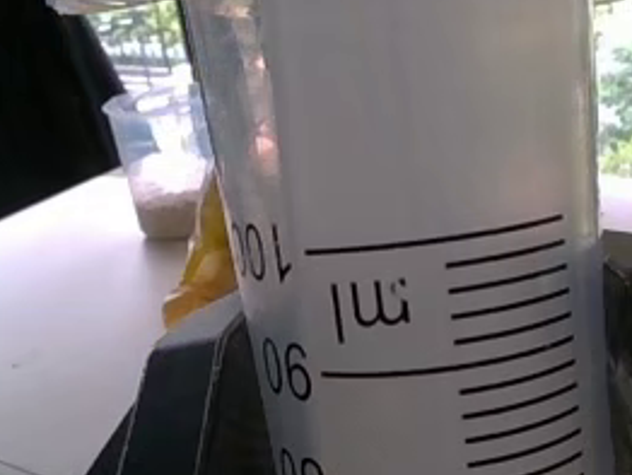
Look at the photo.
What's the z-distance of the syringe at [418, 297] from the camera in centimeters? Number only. 7.6
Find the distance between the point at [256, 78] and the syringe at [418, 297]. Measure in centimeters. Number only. 2.2
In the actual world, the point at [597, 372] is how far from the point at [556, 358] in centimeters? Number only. 0.6
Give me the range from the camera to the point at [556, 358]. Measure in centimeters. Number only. 8.0
